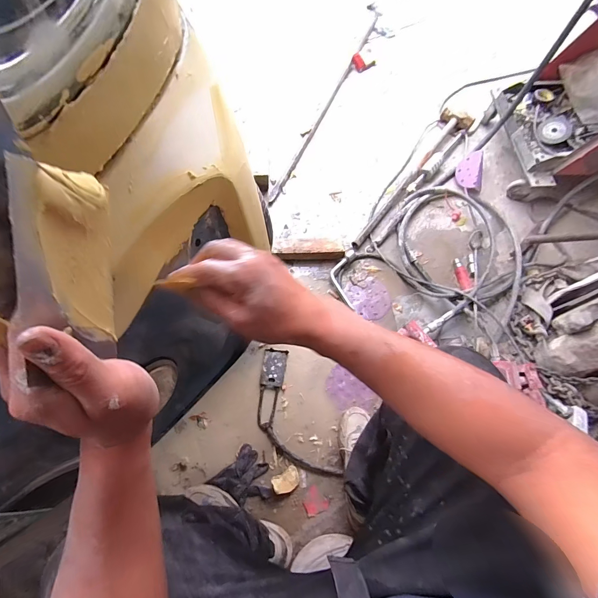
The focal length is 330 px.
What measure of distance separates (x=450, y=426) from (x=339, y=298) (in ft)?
2.379

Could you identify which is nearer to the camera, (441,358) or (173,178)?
(441,358)

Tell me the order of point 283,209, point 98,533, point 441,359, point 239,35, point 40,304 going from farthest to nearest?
1. point 239,35
2. point 283,209
3. point 441,359
4. point 98,533
5. point 40,304

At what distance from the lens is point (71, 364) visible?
0.608ft

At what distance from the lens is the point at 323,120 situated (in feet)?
4.377

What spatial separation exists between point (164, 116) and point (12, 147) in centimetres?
21.9

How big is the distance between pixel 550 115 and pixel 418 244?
2.194 feet

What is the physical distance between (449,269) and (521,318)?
0.244 metres

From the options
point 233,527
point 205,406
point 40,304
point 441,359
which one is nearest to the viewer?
point 40,304

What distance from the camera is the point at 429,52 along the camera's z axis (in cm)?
152.4

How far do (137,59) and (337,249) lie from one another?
2.513 feet

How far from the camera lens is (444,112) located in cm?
137.1

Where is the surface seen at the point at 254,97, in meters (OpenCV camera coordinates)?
(-0.199, -0.866, 1.465)

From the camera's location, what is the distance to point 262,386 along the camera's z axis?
0.892 meters

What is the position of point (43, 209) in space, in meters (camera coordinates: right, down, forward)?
(-0.149, -0.051, 0.185)

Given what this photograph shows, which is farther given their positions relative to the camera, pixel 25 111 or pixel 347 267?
pixel 347 267

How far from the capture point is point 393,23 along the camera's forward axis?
5.247ft

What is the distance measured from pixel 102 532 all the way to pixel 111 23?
1.423ft

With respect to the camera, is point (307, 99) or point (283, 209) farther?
point (307, 99)

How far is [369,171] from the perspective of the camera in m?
1.237

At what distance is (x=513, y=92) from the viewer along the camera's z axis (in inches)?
49.81

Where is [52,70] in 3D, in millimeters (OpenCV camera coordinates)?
(-195, -180, 259)

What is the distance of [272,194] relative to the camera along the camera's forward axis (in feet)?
3.839
